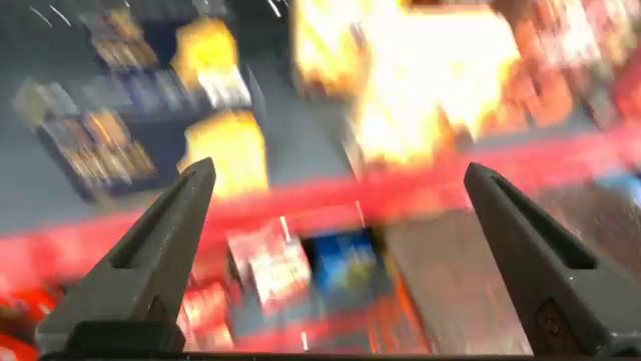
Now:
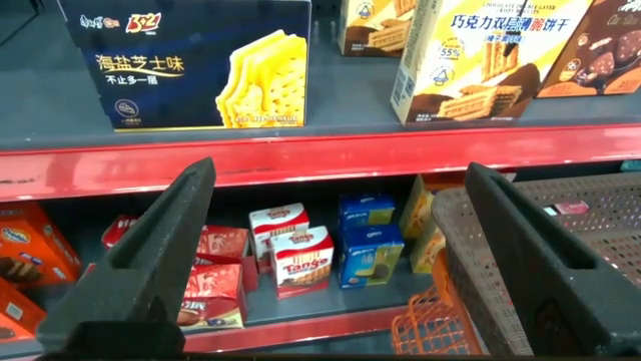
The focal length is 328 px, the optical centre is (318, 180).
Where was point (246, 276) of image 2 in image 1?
[229, 291]
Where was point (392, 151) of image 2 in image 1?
[347, 196]
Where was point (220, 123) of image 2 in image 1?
hidden
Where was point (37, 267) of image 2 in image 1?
[18, 307]
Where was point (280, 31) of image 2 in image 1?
[234, 117]
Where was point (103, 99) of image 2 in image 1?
[74, 187]
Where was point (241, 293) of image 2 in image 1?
[225, 309]
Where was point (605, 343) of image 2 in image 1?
on the gripper
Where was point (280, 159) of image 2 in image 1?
[247, 216]
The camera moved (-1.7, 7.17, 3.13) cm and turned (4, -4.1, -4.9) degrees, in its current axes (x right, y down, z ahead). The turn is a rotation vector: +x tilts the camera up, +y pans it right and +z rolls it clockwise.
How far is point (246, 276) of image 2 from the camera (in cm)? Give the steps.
Match in image 1: (229, 291)
Lens distortion: small
With the camera's turn undone = (229, 291) rotated by (-4, 4.1, 4.9) degrees = (242, 308)
Disparity in y = 308 - 276 = 32 px
Pixels from centre = 308 - 180 = 128 px
Depth = (focal length × move down - pixels from centre × move ahead) / disparity = (328 × 7.17 - 128 × 3.13) / 32 = (2351.76 - 400.64) / 32 = 1951.12 / 32 = 61.0 cm
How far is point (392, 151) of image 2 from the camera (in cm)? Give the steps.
Match in image 1: (347, 196)
Lens distortion: small
With the camera's turn undone = (347, 196) rotated by (-4, 4.1, 4.9) degrees = (369, 223)
Disparity in y = 223 - 151 = 72 px
Pixels from centre = 223 - 180 = 43 px
Depth = (focal length × move down - pixels from centre × move ahead) / disparity = (328 × 7.17 - 43 × 3.13) / 72 = (2351.76 - 134.59) / 72 = 2217.17 / 72 = 30.8 cm
